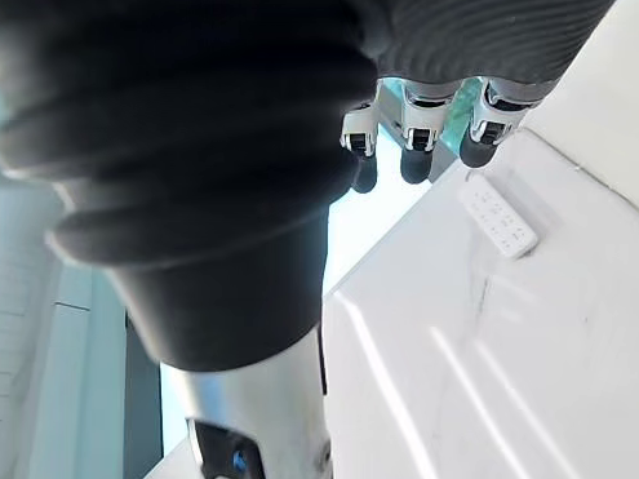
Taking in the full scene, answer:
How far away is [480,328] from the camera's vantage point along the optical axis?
754mm

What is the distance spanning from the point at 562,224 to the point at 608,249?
85mm

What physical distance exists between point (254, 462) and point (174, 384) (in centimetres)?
1.9

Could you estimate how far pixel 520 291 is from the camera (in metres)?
0.72

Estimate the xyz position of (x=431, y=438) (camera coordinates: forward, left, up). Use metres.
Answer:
(0.722, -0.210, -0.371)

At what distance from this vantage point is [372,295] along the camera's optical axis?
2.941ft

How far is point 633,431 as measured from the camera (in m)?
0.56

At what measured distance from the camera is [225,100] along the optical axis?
5.0 cm

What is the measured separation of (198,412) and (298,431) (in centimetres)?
1.8

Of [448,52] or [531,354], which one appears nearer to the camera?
[448,52]

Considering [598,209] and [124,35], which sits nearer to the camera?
[124,35]

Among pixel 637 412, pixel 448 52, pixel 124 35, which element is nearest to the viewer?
pixel 124 35

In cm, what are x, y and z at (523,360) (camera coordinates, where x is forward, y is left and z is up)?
(68.7, -36.5, -21.7)

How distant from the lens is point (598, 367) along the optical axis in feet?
2.00

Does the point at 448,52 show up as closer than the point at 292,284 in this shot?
No

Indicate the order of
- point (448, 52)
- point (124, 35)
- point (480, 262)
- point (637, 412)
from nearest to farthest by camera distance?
point (124, 35) → point (448, 52) → point (637, 412) → point (480, 262)

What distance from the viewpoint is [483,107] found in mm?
143

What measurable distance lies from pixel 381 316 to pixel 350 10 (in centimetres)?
84.4

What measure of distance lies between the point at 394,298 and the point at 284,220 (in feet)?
2.73

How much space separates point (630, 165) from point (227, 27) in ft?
2.12

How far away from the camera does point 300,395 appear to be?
0.232 ft

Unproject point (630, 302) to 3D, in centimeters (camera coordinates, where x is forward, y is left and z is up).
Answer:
(60.2, -49.2, -10.0)

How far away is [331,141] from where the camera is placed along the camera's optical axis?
0.06 meters
